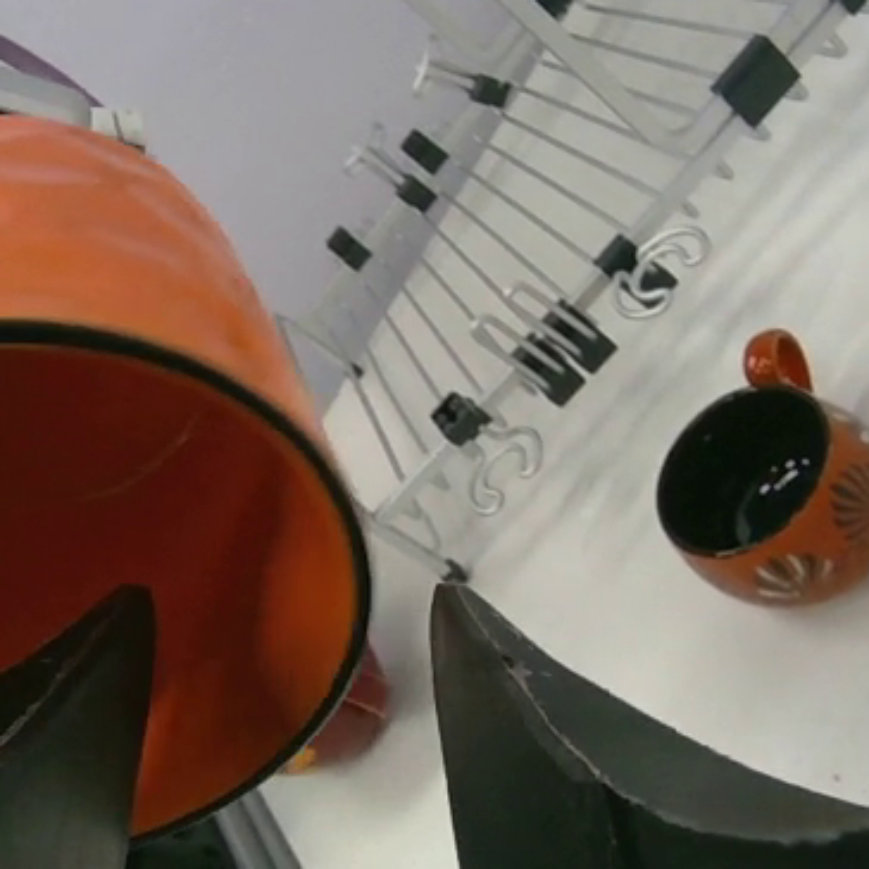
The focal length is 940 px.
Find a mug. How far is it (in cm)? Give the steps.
Position in the image: (760, 498)
Endpoints: (708, 410), (856, 587)
Size in the image = √((856 − 708)² + (587 − 410)²) = 231 px
Physical size ≈ 8.6 cm
Distance = focal length × physical size ÷ size in the image = 940 × 8.6 ÷ 231 = 35.0 cm
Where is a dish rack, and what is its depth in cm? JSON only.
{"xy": [644, 34], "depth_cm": 66.3}
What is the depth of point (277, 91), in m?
0.789
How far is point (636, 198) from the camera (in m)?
0.580
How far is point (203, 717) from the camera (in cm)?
16.2
